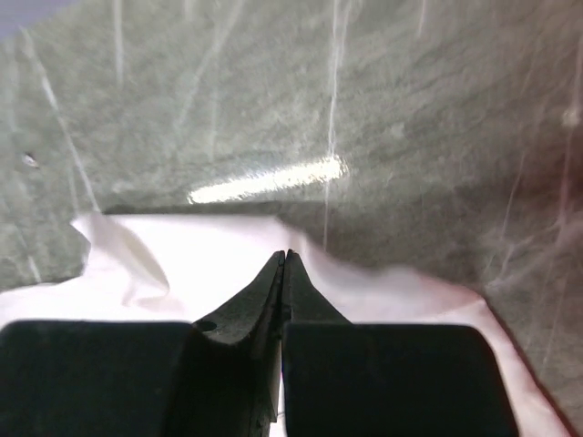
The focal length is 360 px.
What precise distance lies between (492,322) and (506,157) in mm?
88

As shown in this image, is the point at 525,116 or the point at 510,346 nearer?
the point at 525,116

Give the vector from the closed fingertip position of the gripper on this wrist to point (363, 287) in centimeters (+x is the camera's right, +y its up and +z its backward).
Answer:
(4.4, -2.3, -6.2)

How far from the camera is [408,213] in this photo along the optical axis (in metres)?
0.20

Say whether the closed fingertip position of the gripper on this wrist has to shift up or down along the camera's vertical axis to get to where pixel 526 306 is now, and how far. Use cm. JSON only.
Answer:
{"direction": "down", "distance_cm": 2.8}

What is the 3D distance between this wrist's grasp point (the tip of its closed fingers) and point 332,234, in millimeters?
68

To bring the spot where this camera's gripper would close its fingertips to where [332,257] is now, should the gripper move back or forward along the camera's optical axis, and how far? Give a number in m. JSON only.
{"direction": "forward", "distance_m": 0.065}

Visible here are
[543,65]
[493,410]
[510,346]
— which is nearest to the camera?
[493,410]

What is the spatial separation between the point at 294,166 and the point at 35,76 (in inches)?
8.37

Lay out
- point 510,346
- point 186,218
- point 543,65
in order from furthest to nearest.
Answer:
point 186,218 > point 510,346 > point 543,65

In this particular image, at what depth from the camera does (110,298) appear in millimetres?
273

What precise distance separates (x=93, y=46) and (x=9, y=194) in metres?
0.15

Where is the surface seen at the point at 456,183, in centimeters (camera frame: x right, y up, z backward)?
(8.2, 1.7, -18.4)

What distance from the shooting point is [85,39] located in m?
0.24

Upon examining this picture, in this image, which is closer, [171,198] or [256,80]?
[256,80]

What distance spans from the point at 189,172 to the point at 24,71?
0.519 ft

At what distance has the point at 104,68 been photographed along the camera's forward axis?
0.792 ft

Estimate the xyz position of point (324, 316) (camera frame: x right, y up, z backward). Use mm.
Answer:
(6, -23, -82)

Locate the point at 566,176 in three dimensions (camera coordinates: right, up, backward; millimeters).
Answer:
(127, 19, -168)

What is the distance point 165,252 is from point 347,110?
158 millimetres

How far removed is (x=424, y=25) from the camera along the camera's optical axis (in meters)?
0.17

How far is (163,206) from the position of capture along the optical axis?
24.8 centimetres

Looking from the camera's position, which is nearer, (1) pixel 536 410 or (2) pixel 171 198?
(1) pixel 536 410

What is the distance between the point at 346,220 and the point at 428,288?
59 millimetres

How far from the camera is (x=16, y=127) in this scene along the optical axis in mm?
279

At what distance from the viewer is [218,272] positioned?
0.24 meters

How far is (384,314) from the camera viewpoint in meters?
0.21
